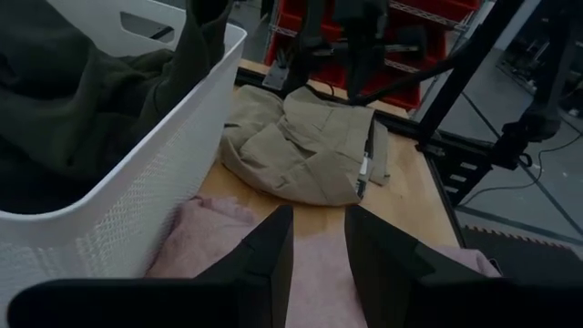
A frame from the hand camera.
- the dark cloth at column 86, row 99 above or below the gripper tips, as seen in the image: above
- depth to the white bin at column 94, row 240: 167mm
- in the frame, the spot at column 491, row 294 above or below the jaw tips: below
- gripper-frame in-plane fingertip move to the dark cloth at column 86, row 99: 202mm to the left; 22mm up
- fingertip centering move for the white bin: 124mm to the left; 41mm down
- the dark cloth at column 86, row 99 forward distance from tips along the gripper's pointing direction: 176mm
